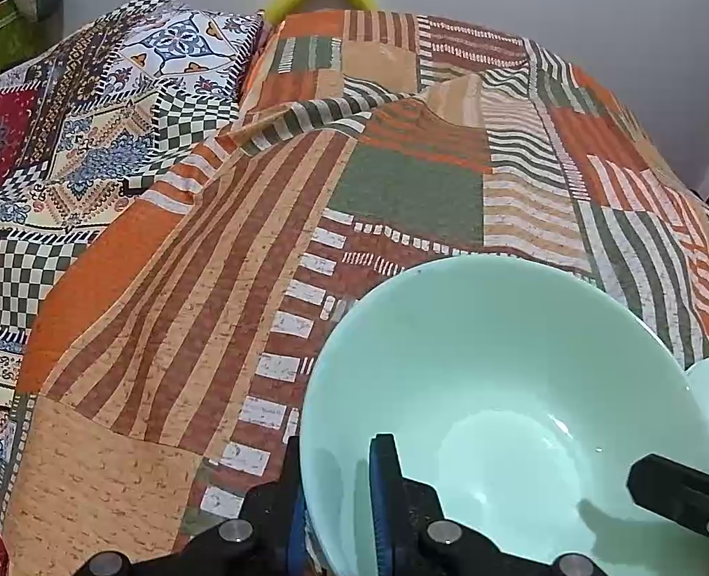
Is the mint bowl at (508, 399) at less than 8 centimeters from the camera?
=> no
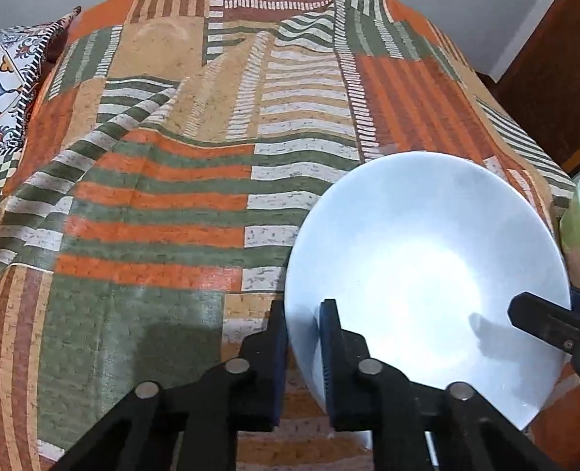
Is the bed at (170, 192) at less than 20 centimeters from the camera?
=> yes
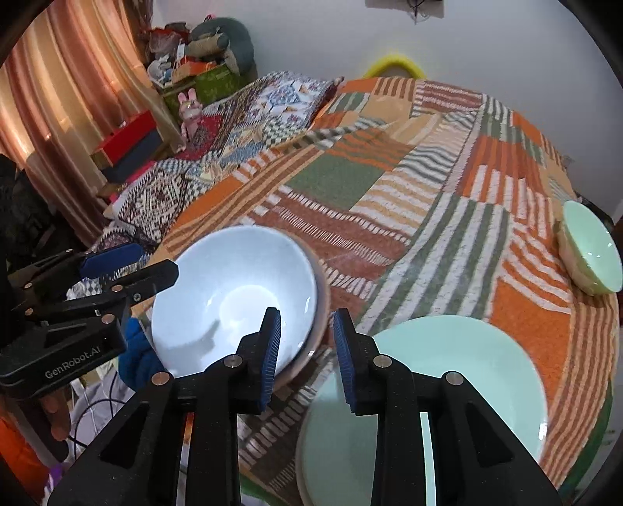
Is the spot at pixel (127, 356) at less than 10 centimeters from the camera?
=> no
